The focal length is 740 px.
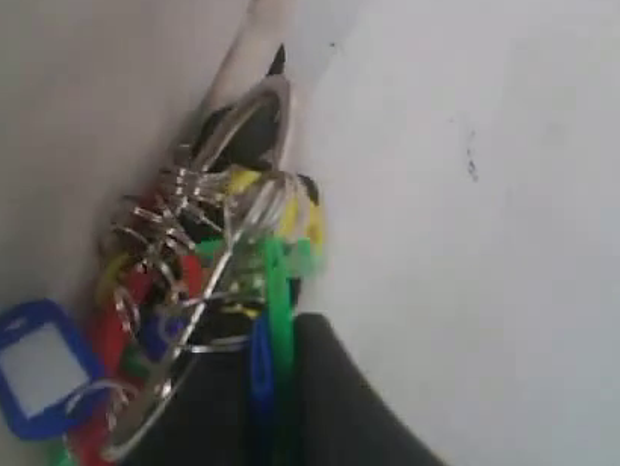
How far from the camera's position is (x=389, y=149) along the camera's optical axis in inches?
9.86

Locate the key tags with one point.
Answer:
(173, 300)

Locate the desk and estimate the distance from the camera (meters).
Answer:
[534,71], 0.259 meters

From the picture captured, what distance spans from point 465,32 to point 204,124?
100 millimetres

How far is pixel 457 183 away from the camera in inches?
9.89

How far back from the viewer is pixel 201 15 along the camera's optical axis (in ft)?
0.68

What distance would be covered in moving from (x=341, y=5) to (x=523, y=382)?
138mm

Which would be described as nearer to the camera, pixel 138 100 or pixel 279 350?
pixel 279 350

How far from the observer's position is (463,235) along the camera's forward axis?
0.818ft

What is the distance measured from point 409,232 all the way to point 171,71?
3.70 inches

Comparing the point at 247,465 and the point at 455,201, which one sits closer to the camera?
the point at 247,465

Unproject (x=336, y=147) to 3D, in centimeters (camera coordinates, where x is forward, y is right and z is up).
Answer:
(24.9, 0.9, 2.9)

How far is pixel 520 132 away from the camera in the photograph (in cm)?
25.6

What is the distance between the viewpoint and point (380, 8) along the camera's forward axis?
0.26 metres

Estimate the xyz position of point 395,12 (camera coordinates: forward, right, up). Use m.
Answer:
(0.257, 0.030, 0.077)

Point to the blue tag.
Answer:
(27,366)

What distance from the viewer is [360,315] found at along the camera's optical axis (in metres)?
0.24

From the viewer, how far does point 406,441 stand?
0.274 feet

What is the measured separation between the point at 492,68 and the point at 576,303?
82 millimetres
